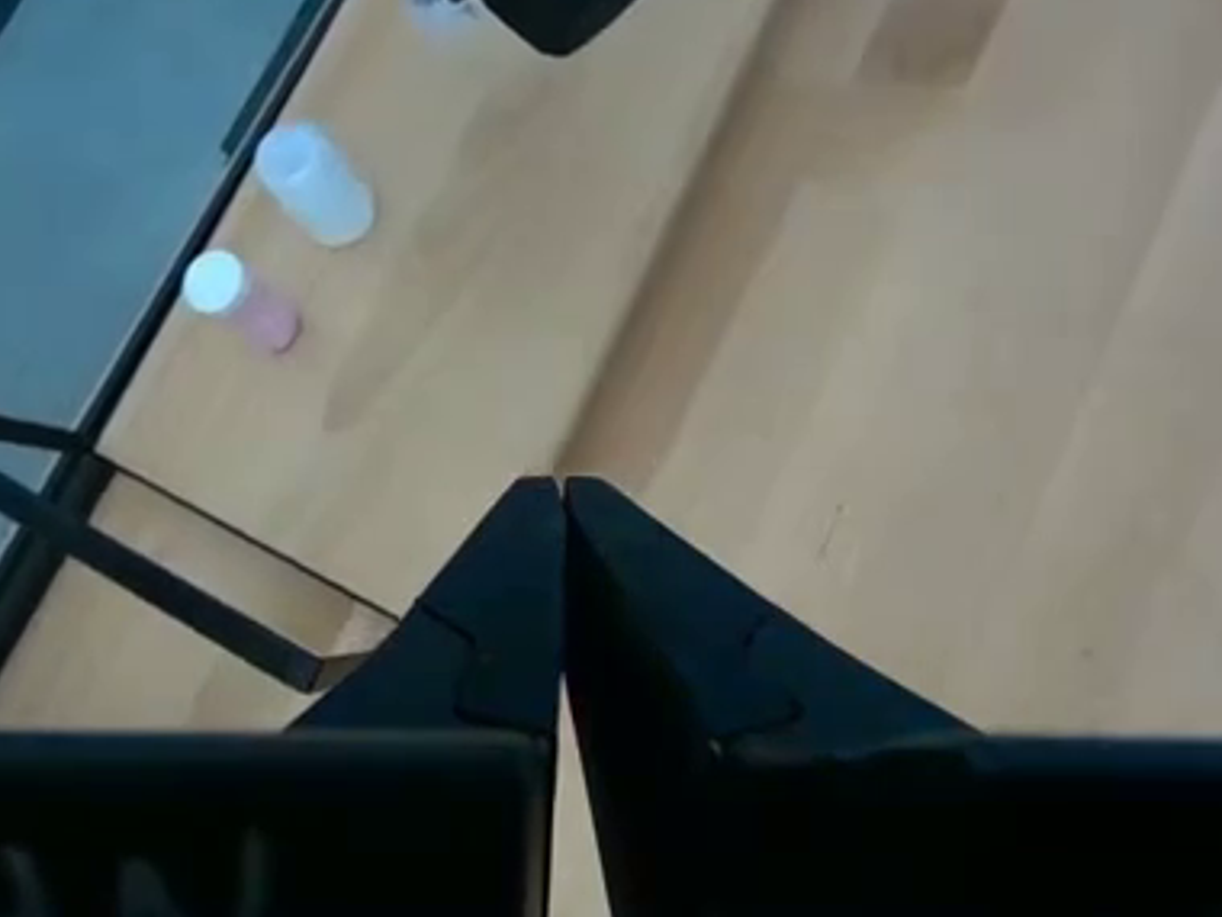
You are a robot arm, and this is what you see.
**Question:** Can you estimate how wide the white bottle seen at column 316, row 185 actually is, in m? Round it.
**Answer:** Approximately 0.04 metres.

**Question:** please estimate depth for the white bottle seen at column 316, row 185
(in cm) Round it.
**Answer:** Approximately 43 centimetres.

